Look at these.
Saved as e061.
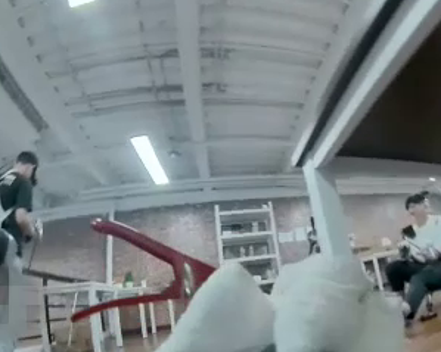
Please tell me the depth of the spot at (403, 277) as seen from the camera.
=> I'd estimate 1.22 meters.
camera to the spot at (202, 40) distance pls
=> I'd say 2.52 meters.
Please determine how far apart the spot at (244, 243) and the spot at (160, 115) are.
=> approx 2.51 meters
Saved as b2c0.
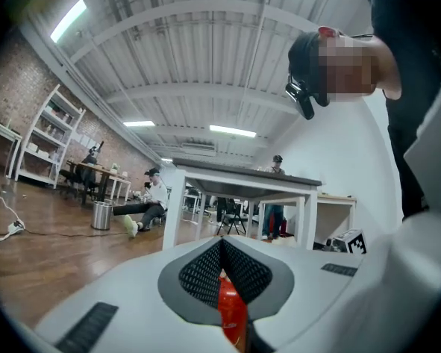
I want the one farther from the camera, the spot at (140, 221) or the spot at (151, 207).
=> It's the spot at (151, 207).
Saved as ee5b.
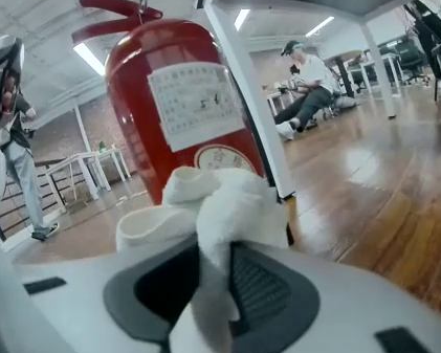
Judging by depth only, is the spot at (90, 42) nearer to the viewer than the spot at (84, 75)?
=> yes
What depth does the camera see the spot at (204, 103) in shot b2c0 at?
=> 2.66 meters from the camera.
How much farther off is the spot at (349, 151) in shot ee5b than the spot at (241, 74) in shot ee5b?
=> 0.25 meters.
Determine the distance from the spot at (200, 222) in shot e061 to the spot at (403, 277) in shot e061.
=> I get 3.76 meters.
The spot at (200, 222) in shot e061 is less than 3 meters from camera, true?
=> no
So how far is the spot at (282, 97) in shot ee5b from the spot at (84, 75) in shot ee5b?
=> Looks like 5.69 meters.
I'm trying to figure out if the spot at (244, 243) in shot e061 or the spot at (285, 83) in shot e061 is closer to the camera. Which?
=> That's the spot at (285, 83) in shot e061.
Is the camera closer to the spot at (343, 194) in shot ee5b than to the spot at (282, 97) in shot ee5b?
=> yes
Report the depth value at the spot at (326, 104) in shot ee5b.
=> Depth: 1.45 meters.
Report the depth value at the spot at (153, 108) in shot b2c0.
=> Somewhere near 2.90 meters.
